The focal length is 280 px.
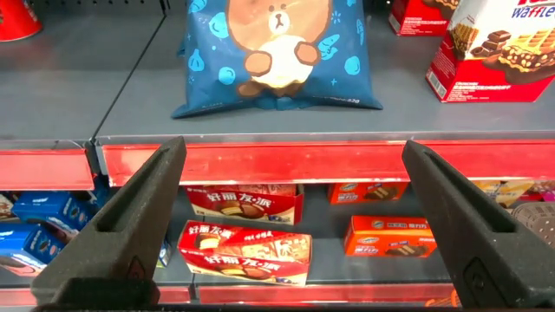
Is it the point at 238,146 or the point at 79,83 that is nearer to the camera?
the point at 238,146

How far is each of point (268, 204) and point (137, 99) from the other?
36.3 centimetres

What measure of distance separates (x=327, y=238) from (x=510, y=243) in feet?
1.893

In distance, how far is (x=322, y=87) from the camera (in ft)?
0.830

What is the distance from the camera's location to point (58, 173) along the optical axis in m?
0.270

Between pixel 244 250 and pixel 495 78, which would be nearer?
pixel 495 78

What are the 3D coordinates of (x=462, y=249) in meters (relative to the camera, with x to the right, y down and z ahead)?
(0.055, 0.028, 0.083)

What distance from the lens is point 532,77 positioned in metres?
0.267

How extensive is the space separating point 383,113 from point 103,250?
0.877ft

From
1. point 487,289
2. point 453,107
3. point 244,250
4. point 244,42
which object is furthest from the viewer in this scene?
point 244,250

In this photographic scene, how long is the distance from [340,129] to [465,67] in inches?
5.04

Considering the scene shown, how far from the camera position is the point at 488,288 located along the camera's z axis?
72 mm

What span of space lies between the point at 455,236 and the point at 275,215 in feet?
1.807

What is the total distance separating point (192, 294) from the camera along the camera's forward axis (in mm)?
581

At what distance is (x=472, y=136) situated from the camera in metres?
0.264

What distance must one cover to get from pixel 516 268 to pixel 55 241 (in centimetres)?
69.6

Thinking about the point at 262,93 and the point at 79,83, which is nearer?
the point at 262,93

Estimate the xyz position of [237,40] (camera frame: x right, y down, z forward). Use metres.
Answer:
(-0.032, -0.094, 0.232)

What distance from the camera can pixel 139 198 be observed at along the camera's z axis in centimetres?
8.7

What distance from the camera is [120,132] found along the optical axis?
0.267 meters

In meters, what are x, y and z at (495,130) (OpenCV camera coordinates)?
(0.204, -0.023, 0.263)

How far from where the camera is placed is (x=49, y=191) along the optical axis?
56.4cm

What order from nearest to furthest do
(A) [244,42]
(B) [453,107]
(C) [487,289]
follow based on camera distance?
(C) [487,289], (A) [244,42], (B) [453,107]
